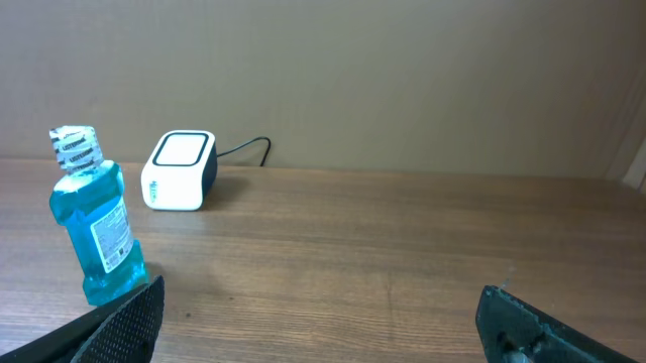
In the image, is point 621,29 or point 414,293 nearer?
point 414,293

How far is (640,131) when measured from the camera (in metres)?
0.576

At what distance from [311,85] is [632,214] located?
0.547m

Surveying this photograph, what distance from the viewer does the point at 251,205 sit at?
505 mm

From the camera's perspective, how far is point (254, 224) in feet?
1.504

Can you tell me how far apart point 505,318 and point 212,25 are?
58.9 centimetres

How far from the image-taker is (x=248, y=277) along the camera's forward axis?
36.3 centimetres

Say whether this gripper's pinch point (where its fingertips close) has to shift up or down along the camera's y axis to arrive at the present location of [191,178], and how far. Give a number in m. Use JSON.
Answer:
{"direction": "up", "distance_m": 0.037}

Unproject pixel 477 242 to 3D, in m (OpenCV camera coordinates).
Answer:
(0.207, 0.081, 0.427)

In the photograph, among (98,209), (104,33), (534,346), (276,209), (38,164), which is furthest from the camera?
(38,164)

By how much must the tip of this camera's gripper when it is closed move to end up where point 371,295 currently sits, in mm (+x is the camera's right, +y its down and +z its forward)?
(55, 86, 247)

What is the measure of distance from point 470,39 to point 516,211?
284mm

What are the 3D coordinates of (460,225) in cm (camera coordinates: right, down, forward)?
(20.0, 6.4, 46.4)

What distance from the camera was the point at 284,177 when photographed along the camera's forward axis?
1.956ft

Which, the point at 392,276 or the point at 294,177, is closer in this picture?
the point at 392,276

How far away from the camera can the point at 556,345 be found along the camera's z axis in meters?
0.064

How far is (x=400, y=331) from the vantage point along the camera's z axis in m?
0.303

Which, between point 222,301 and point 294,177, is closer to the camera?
point 222,301

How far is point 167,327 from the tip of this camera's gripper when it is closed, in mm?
271

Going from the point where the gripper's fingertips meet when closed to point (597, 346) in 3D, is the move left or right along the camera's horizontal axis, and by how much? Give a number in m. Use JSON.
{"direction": "right", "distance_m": 0.053}

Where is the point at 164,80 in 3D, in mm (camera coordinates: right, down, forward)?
(-280, -181, 585)

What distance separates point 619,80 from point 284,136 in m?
0.580

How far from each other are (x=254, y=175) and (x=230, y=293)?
0.946ft

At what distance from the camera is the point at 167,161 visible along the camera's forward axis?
48.7 cm

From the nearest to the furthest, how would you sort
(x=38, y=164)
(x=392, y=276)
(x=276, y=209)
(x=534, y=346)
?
1. (x=534, y=346)
2. (x=392, y=276)
3. (x=276, y=209)
4. (x=38, y=164)

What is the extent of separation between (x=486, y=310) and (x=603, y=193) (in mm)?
651

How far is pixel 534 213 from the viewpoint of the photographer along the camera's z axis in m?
0.496
